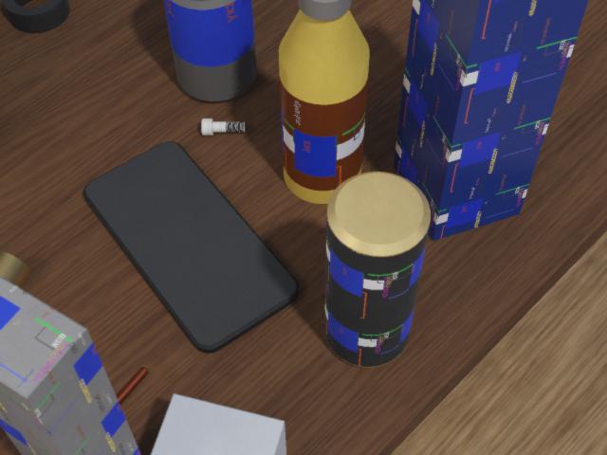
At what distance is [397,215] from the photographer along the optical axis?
46.2 cm

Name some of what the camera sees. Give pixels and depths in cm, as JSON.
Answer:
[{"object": "phone", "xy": [191, 245], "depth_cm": 60.3}]

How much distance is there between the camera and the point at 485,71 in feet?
1.593

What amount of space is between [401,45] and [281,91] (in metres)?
0.186

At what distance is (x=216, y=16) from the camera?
612 millimetres

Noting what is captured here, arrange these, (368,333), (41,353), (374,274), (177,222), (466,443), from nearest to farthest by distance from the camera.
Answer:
1. (41,353)
2. (374,274)
3. (368,333)
4. (177,222)
5. (466,443)

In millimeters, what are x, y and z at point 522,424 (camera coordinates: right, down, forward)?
(348, 313, 1454)

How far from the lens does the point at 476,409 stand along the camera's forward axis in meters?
1.468

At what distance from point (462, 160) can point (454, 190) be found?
0.029m

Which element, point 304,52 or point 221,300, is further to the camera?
point 221,300

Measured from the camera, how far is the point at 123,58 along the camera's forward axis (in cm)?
71.3

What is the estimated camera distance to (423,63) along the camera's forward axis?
21.08 inches

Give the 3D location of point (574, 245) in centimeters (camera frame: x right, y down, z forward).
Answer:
(18.1, 1.2, 61.0)

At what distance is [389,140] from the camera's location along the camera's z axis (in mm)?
664

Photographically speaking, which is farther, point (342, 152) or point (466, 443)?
point (466, 443)

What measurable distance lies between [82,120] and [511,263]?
32.7cm

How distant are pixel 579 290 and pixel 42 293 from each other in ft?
3.918

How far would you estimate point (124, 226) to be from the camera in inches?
24.12
